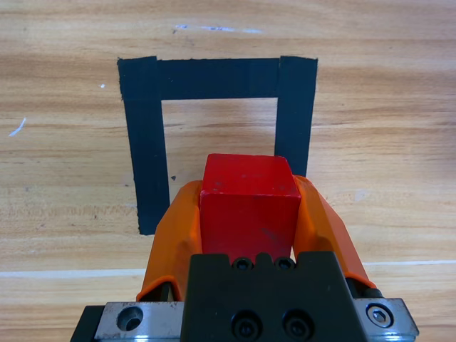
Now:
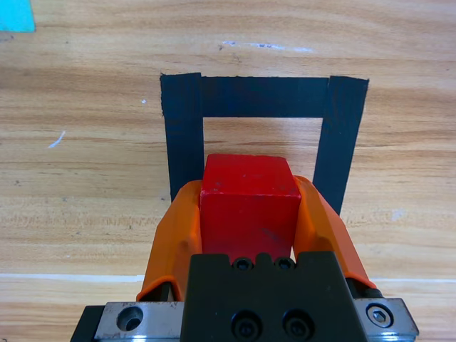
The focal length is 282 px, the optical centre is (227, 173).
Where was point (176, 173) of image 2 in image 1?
[138, 158]
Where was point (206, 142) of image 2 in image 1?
[166, 126]
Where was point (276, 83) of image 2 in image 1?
[230, 65]
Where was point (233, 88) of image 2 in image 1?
[188, 71]
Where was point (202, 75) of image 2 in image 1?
[158, 58]
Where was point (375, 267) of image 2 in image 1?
hidden
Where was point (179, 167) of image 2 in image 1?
[141, 152]
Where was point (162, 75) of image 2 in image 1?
[119, 59]
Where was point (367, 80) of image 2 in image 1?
[316, 60]
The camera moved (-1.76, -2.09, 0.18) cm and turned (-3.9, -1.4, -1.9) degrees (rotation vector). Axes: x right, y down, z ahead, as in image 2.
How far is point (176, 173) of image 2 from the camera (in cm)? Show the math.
In image 1: (138, 158)
Lens distortion: small
Without the rotation = (138, 158) rotated by (3.9, 1.4, 1.9) degrees = (146, 136)
Disparity in y = 136 - 173 = -37 px
Pixels from centre = 136 - 173 = -37 px
Depth = (focal length × move down - pixels from centre × move ahead) / disparity = (282 × (-2.09) - (-37) × 0.18) / (-37) = (-589.38 - (-6.66)) / (-37) = -582.72 / (-37) = 15.7 cm
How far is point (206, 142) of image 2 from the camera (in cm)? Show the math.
In image 1: (166, 126)
Lens distortion: small
Without the rotation = (166, 126) rotated by (3.9, 1.4, 1.9) degrees = (174, 104)
Disparity in y = 104 - 142 = -38 px
Pixels from centre = 104 - 173 = -69 px
Depth = (focal length × move down - pixels from centre × move ahead) / disparity = (282 × (-2.09) - (-69) × 0.18) / (-38) = (-589.38 - (-12.42)) / (-38) = -576.96 / (-38) = 15.2 cm
